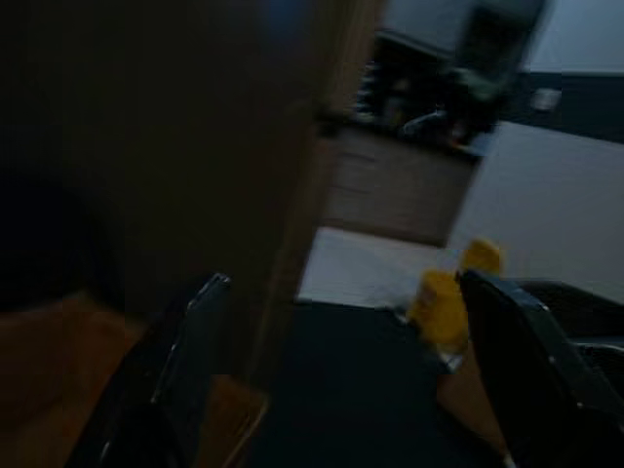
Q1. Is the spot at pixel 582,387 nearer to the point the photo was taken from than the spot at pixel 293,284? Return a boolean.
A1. true

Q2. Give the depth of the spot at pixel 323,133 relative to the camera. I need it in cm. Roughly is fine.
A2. around 68cm

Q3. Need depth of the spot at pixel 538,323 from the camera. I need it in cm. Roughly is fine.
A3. around 8cm

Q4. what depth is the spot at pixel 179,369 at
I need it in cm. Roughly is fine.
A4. around 7cm

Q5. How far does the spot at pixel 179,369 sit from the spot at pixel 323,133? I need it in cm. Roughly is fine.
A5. around 64cm

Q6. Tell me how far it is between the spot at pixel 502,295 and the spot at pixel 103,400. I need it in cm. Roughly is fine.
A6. around 8cm

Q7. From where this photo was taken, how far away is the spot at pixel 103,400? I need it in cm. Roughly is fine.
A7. around 7cm

